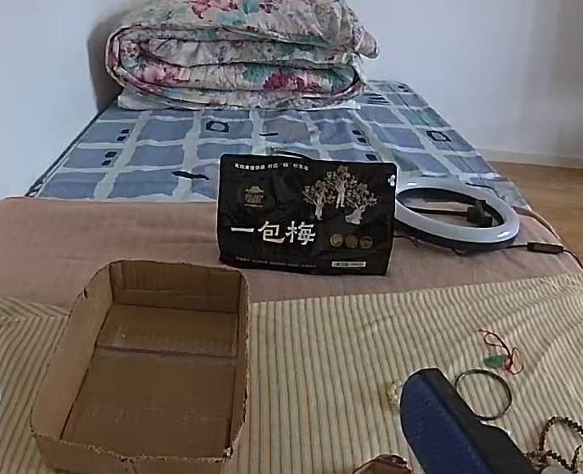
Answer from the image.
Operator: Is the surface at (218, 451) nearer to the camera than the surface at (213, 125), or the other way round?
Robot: The surface at (218, 451).
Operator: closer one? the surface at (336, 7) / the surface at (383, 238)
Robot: The surface at (383, 238).
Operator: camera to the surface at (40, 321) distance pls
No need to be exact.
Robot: 532 mm.
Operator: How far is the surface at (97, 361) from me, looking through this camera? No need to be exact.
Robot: 491 mm.
